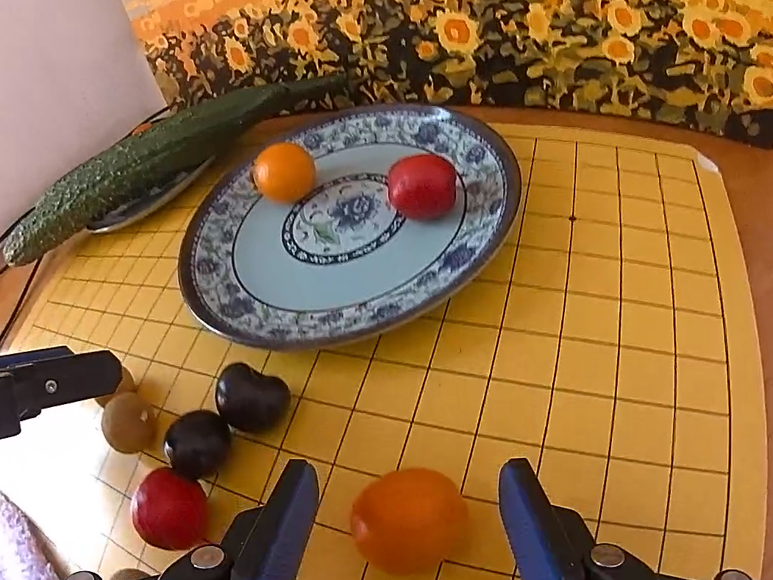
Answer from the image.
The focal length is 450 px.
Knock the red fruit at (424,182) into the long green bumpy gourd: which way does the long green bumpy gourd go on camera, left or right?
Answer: left
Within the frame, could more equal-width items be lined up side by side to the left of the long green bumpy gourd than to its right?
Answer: no
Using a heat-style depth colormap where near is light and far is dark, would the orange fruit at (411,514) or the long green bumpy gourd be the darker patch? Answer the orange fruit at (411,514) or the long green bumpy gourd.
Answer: the long green bumpy gourd
